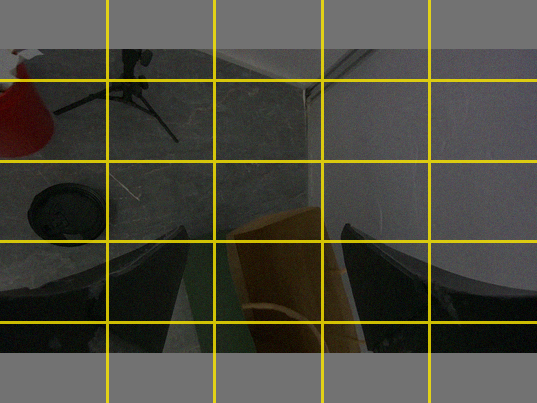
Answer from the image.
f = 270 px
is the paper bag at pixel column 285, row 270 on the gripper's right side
Yes
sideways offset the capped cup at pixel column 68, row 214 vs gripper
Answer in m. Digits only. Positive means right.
-0.29
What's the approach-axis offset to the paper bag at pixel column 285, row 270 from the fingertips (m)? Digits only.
0.08
